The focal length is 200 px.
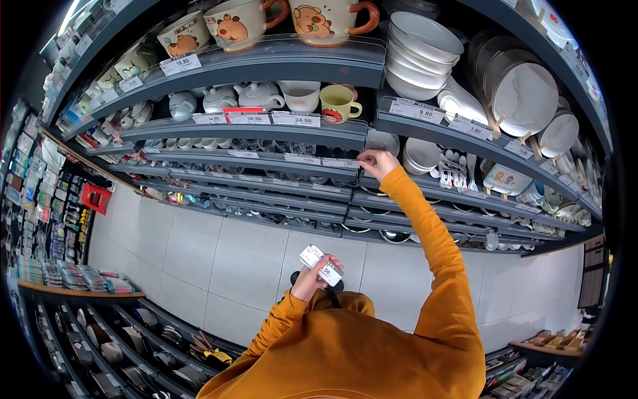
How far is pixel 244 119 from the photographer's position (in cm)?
41.1

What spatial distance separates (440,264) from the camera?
35.2 cm

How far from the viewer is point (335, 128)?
399mm

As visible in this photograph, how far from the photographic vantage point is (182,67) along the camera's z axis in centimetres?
25.4

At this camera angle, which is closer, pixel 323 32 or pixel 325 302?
pixel 323 32

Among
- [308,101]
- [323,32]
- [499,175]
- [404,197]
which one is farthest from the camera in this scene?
[499,175]

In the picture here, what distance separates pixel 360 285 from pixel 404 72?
4.715 ft

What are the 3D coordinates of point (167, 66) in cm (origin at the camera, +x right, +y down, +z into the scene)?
(-26.3, -25.8, 24.8)

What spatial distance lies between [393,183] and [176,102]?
567 mm

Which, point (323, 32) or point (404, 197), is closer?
point (323, 32)

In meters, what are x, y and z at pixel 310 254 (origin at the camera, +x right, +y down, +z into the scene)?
(0.007, 0.113, 0.450)

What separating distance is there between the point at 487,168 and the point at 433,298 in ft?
1.821

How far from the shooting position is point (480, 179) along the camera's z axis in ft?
1.726

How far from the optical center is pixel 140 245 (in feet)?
5.680

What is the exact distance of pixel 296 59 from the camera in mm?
269

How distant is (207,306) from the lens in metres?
1.474

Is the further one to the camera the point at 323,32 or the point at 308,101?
the point at 308,101

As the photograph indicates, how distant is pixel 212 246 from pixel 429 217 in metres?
1.660

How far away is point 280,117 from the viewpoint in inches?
15.50

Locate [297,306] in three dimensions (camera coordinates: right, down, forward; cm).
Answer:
(-2.1, 21.3, 38.7)

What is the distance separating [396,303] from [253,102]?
1.518 m

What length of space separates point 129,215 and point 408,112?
2.845 metres

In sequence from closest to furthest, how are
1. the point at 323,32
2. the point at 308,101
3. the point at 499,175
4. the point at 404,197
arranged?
1. the point at 323,32
2. the point at 308,101
3. the point at 404,197
4. the point at 499,175
